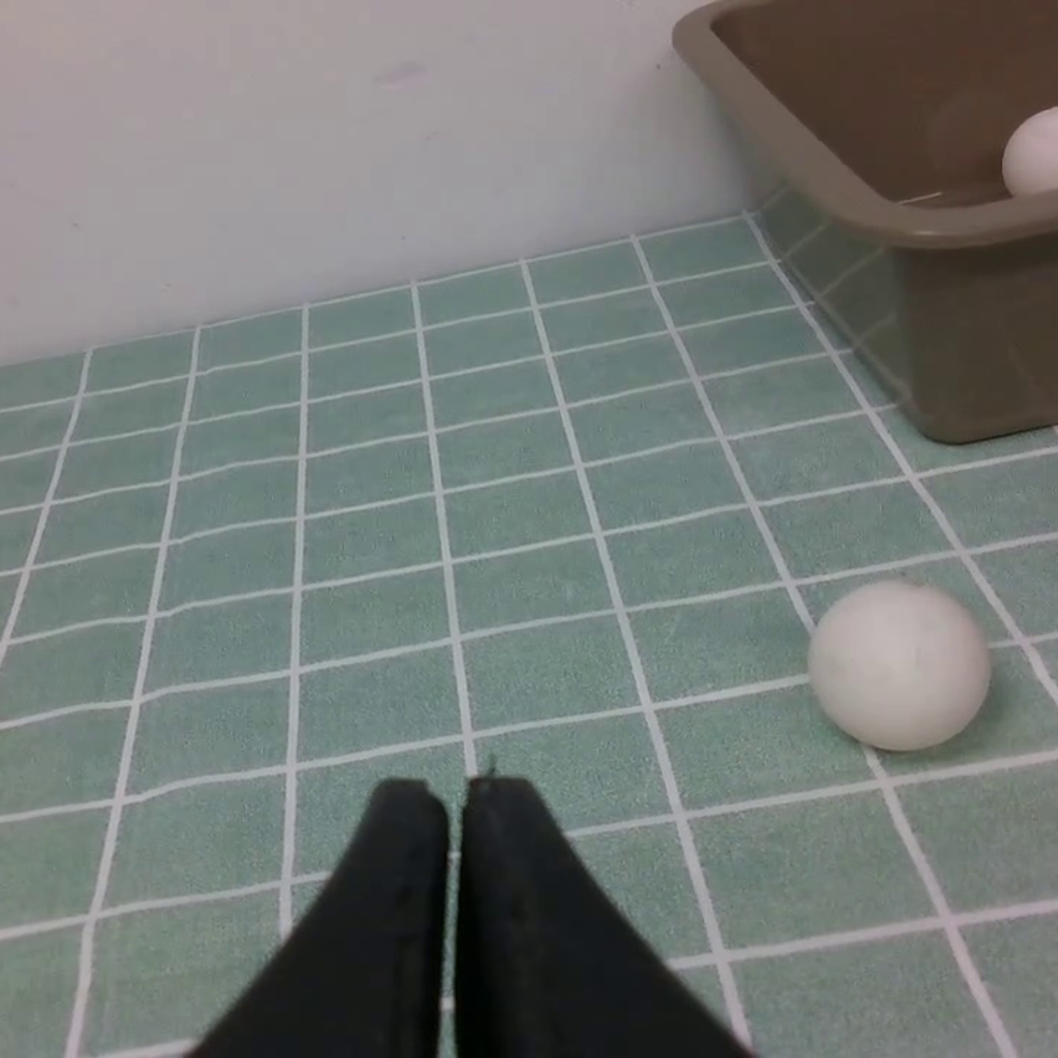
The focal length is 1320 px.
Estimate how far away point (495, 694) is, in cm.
35.4
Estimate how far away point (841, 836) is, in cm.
29.8
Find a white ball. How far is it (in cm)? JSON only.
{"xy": [897, 644], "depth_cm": 30.3}
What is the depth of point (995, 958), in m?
0.27
